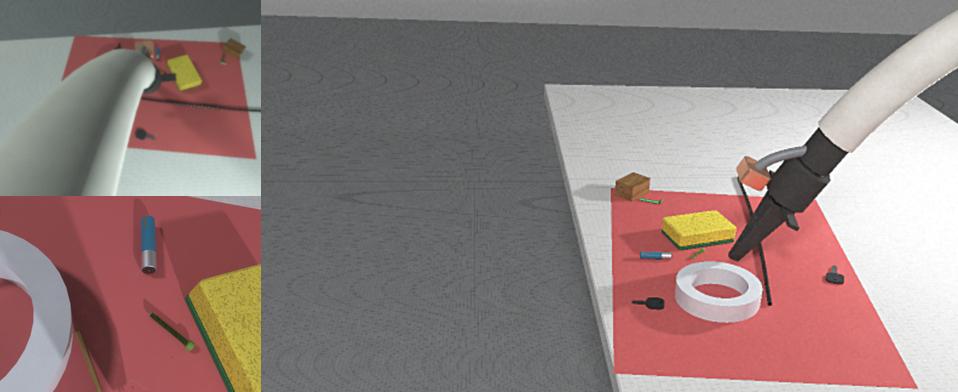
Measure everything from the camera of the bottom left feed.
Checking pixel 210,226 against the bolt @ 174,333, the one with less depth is the bolt @ 174,333.
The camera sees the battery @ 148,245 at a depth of 163 mm.
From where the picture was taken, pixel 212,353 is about 146 mm away.
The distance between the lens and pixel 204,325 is 147 mm.
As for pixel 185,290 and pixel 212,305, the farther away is pixel 185,290.
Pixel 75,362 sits 133 mm from the camera.
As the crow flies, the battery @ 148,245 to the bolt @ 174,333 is 62 mm.
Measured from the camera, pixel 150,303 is 157 mm away.
